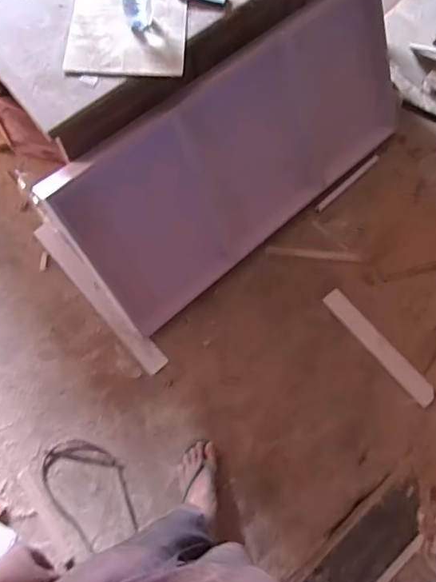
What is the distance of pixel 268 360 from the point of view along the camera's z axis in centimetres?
148.4

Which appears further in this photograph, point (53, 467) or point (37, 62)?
point (53, 467)

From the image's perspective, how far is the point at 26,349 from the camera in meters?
1.502

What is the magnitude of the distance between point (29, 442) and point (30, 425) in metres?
0.044

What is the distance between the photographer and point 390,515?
1336 mm

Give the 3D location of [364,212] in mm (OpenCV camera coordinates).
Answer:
(491, -264, 1656)

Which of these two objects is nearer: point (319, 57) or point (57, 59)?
point (57, 59)

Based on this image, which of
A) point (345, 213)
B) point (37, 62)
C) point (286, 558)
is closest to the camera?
point (37, 62)

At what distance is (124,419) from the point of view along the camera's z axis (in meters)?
1.430

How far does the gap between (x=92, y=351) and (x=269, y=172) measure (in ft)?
2.506

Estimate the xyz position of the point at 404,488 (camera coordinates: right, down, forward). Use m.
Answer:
(0.491, 0.516, 1.353)

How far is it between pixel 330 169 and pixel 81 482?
1218 millimetres

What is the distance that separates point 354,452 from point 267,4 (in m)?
1.210

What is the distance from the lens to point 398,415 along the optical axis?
1.392m

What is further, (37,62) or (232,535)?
(232,535)

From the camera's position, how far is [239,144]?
142.4 cm

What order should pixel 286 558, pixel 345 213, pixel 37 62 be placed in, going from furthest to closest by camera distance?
pixel 345 213 > pixel 286 558 > pixel 37 62

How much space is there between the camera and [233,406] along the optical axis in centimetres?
145.4

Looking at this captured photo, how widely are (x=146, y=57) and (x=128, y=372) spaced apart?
2.783 ft

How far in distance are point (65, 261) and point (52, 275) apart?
0.205 ft

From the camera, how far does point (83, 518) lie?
4.424ft

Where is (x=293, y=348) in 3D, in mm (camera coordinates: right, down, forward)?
(222, 168, 1481)

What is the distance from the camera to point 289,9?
130.8 centimetres
